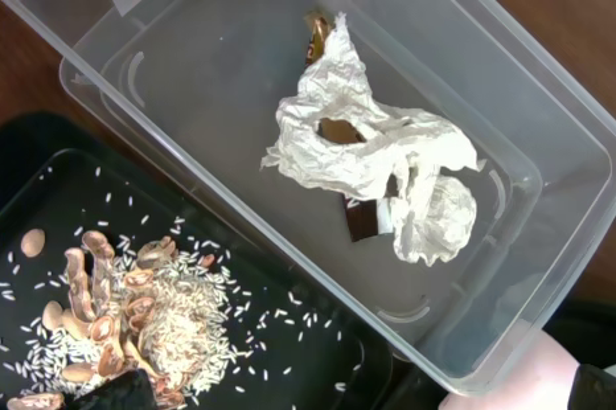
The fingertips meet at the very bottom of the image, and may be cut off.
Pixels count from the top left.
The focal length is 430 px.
How far does the arm still need to advance before the fingertips are even with the black tray seen at column 25, row 187? Use mm. 188 mm.
